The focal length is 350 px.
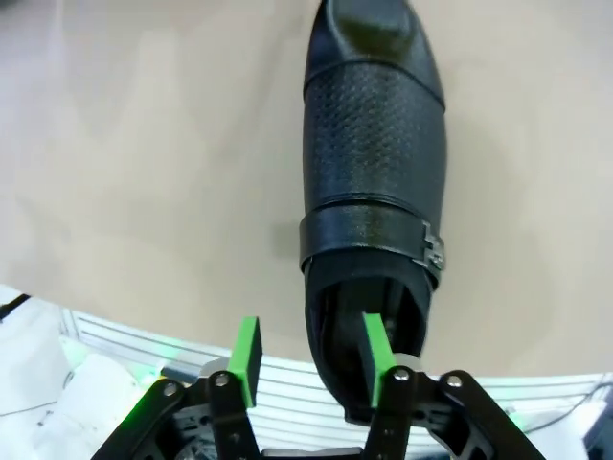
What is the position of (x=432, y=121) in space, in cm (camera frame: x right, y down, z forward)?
(6.9, -6.3, 17.5)

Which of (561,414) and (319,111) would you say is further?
(561,414)

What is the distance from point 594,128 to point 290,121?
23.3 cm

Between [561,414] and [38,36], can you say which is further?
[561,414]

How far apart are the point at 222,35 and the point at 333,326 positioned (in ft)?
0.658

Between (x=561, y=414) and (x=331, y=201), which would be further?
(x=561, y=414)

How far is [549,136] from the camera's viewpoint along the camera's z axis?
0.201 metres

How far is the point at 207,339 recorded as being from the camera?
12.06 inches

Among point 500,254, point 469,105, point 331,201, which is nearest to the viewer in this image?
point 331,201

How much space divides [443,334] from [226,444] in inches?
9.43

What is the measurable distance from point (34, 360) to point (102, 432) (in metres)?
1.264

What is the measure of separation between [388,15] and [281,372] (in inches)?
18.40

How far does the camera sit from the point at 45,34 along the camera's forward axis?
216 mm

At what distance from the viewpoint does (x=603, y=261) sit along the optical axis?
0.225 meters

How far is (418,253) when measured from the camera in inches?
6.23

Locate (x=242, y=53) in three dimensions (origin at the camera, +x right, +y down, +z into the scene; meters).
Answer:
(-0.043, -0.124, 0.211)

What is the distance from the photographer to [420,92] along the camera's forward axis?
0.170 metres

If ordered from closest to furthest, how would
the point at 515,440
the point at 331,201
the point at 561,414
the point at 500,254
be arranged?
1. the point at 515,440
2. the point at 331,201
3. the point at 500,254
4. the point at 561,414

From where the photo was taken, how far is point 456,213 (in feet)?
0.764

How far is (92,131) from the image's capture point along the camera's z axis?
9.69 inches

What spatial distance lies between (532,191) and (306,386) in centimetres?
41.3

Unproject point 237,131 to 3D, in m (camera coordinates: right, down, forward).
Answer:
(-0.049, -0.073, 0.233)

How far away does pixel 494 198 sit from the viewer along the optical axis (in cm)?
22.5
